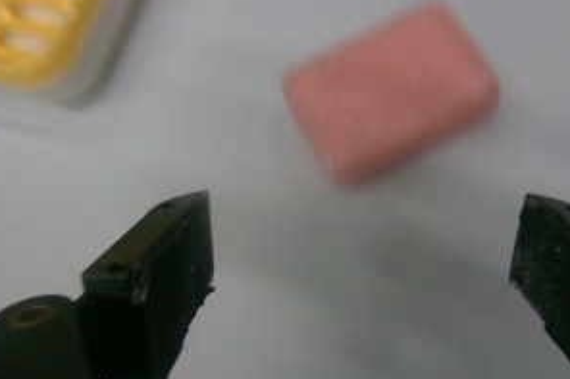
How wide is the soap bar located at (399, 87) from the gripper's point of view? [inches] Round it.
2 inches

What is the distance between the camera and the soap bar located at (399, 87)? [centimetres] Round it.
16 centimetres

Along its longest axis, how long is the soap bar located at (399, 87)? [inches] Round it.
3 inches

